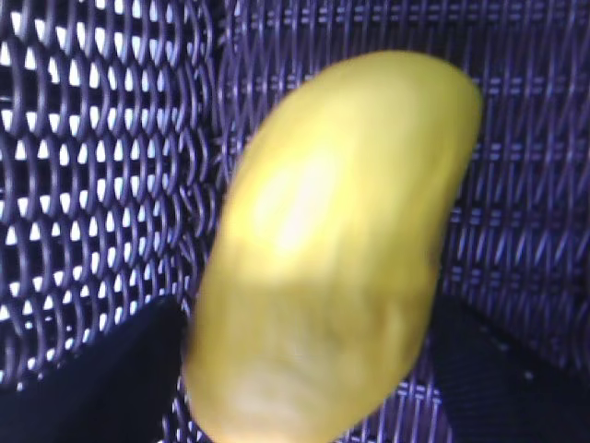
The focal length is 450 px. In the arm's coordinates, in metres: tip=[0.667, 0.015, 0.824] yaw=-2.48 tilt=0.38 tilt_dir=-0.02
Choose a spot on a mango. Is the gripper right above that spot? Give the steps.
Mango: pixel (332, 249)
Going straight down, the gripper lands at: (306, 331)
Gap right in the picture ≈ 0.010 m
Gap up in the picture ≈ 0.025 m
Picture right, in the arm's axes = (cos(yaw), sin(yaw)) = (cos(-2.48), sin(-2.48)) = (-0.789, -0.614)
Picture up, in the arm's axes = (-sin(yaw), cos(yaw)) = (0.614, -0.789)
Move = gap right × picture right + gap up × picture up = 0.010 × (-0.789, -0.614) + 0.025 × (0.614, -0.789) = (0.007, -0.026) m
New position = tip + move = (0.667, 0.015) + (0.007, -0.026) = (0.674, -0.011) m
Distance to move = √(0.007² + (-0.026)²) = 0.027 m
Lined up (within 0.02 m)? 0.027 ≥ 0.02, so no
